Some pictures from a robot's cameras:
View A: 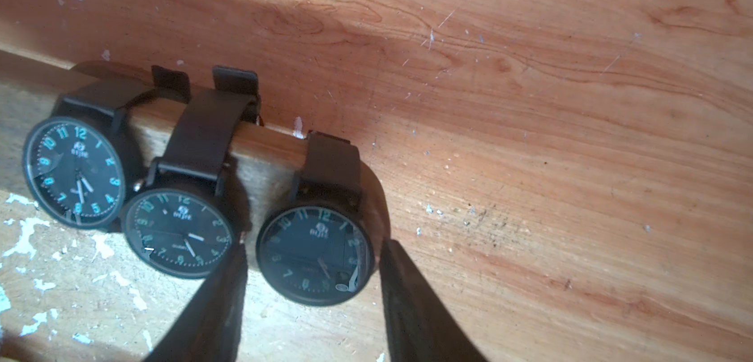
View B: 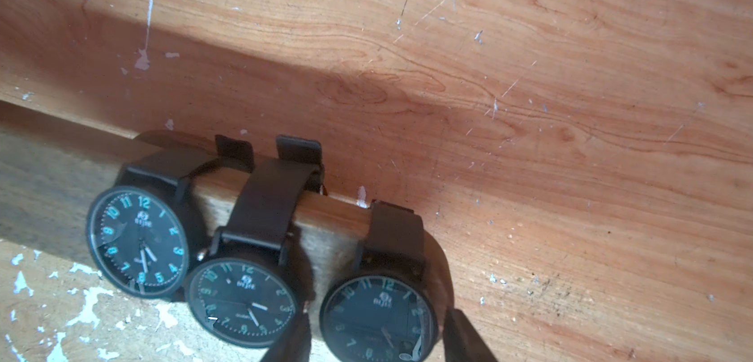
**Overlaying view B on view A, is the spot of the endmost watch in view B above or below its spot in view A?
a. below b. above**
a

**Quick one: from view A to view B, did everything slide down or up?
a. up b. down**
b

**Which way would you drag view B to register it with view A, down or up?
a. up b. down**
a

